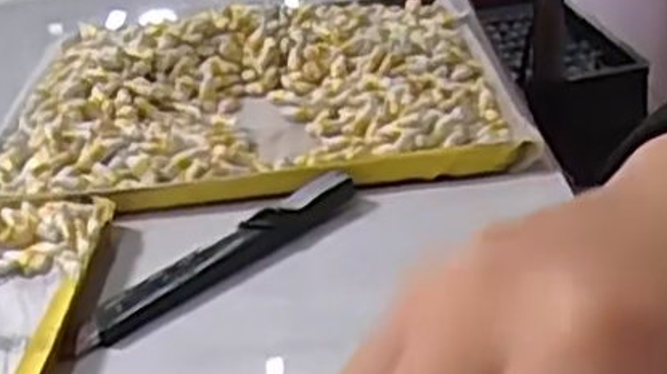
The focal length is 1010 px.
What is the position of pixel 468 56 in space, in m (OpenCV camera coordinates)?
(0.067, -0.065, 0.505)

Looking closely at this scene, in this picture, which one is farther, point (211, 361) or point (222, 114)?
point (222, 114)

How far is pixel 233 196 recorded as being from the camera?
1.359 feet

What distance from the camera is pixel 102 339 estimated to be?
1.091 ft

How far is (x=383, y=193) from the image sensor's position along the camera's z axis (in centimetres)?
41.1

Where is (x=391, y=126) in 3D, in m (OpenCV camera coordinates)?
(0.025, -0.026, 0.436)

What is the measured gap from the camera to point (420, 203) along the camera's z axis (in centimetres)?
41.1

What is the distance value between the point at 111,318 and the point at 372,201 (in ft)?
0.393

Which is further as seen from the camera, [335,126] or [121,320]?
[335,126]

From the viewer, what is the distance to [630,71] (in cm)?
181.8

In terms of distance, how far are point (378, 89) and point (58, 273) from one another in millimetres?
182

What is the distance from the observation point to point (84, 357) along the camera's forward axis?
328 millimetres

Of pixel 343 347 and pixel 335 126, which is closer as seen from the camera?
pixel 343 347

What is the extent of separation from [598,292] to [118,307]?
0.747 ft

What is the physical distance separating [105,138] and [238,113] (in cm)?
8.3

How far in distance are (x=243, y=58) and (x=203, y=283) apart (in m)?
0.202

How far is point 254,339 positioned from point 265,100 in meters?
0.207

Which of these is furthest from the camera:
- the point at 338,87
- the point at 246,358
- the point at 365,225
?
the point at 338,87

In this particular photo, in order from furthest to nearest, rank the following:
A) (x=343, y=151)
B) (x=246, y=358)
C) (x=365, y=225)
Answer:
(x=343, y=151)
(x=365, y=225)
(x=246, y=358)

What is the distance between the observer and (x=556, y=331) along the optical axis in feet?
0.471

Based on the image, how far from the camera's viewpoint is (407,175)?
1.368 ft

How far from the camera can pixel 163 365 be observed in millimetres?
320

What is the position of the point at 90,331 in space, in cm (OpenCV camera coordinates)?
(-8.0, 4.8, 33.4)
